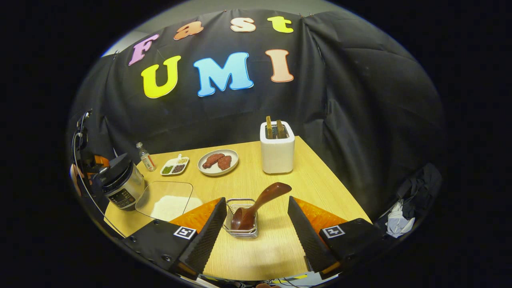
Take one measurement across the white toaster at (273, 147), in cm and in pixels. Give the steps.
Real size ≈ 11.5 cm
Endpoints: (261, 148), (294, 146)
Size in the image = √((294 - 261)² + (148 - 146)²) = 33 px
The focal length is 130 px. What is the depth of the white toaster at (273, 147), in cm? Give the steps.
Distance = focal length · real size / size in the image = 130 · 11.5 / 33 = 45.3 cm
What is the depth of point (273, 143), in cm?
43.1
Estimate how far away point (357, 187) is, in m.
0.617
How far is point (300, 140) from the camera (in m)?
0.736
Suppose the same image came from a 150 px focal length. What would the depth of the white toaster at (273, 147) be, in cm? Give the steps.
Distance = focal length · real size / size in the image = 150 · 11.5 / 33 = 52.3 cm
